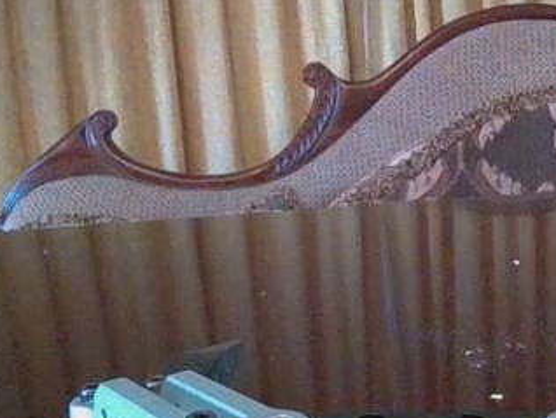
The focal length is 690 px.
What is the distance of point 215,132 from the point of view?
7.590ft

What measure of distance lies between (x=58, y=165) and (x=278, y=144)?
729 millimetres

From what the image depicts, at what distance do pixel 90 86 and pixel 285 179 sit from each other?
0.929 meters

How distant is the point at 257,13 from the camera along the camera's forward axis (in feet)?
7.315

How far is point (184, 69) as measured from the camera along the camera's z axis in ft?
7.541

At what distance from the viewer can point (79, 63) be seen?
2344 millimetres

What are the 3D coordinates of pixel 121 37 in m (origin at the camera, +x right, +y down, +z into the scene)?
(-0.500, -0.556, 2.290)

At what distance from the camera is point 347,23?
2.171 metres

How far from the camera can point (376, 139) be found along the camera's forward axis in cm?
168.1

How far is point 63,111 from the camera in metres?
2.370

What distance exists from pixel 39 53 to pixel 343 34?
0.999 meters

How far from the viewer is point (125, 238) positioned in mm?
534

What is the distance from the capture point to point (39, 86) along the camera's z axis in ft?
7.767

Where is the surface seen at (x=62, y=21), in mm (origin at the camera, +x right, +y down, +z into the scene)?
(-694, -610, 2321)

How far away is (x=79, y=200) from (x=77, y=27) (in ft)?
2.649

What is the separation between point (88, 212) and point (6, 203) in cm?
26.0

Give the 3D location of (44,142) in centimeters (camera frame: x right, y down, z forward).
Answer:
(-77.0, -22.3, 240.0)
